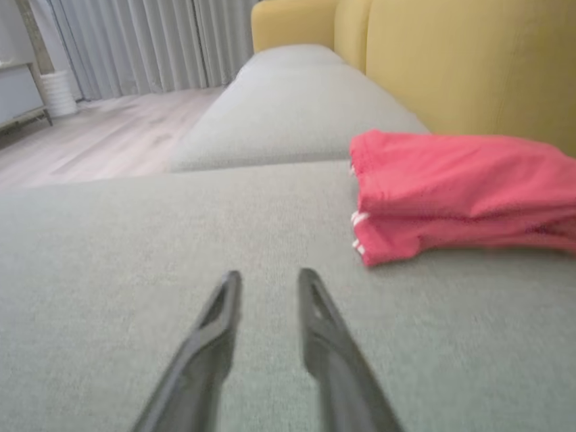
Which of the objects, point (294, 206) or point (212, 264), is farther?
point (294, 206)

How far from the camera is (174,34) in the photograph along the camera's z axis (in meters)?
3.414

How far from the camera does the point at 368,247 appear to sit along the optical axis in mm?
253

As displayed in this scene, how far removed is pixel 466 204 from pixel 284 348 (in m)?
0.168

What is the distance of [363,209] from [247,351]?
0.132m

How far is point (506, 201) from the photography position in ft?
0.813

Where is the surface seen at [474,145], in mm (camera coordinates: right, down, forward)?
(154, -57, 290)

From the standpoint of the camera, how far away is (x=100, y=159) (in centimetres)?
180.6

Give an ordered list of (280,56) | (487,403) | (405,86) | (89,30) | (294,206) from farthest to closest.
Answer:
(89,30) > (280,56) > (405,86) > (294,206) > (487,403)

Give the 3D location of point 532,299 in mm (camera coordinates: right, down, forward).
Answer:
(164, 56, 225)

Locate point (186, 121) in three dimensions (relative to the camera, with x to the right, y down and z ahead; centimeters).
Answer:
(-72.3, -66.8, 239.5)

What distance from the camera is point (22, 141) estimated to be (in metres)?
2.364

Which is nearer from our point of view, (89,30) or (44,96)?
(44,96)

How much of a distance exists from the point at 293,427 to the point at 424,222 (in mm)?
169

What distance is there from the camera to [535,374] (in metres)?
0.180

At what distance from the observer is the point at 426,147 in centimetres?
30.3

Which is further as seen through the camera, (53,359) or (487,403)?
(53,359)

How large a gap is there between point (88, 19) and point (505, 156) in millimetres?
4222

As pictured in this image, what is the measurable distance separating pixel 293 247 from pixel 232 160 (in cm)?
39.6

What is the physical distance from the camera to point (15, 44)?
2795mm

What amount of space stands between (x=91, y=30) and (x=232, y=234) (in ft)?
13.485

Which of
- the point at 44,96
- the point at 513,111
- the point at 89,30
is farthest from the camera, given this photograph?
the point at 89,30

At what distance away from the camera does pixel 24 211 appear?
38.7 centimetres
